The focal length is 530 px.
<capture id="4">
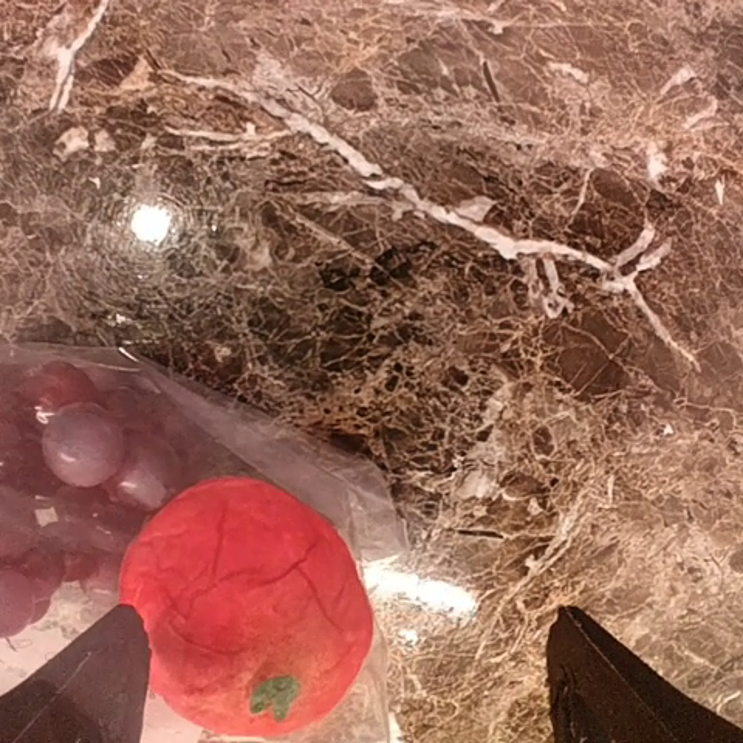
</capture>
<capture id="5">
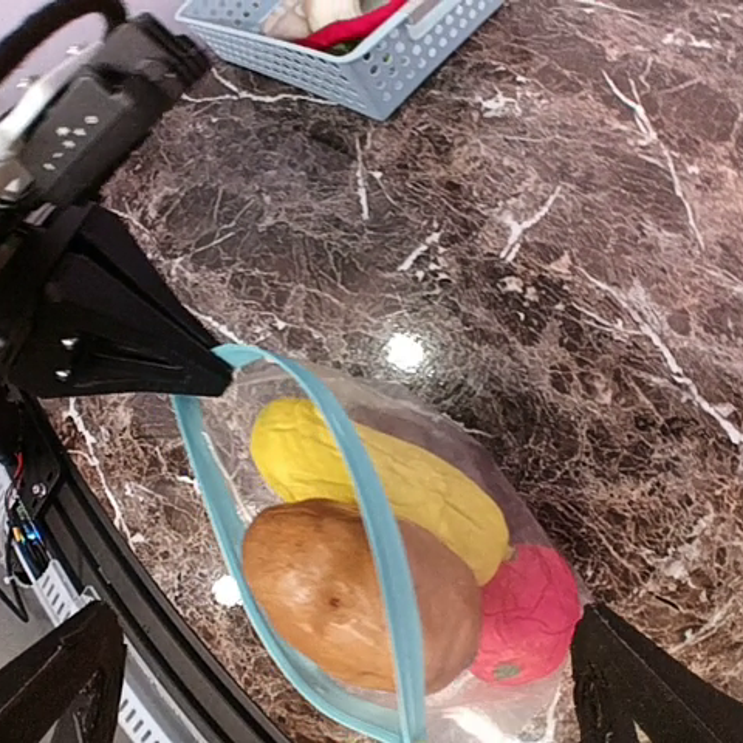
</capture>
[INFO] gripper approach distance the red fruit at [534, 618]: 7.2 cm.
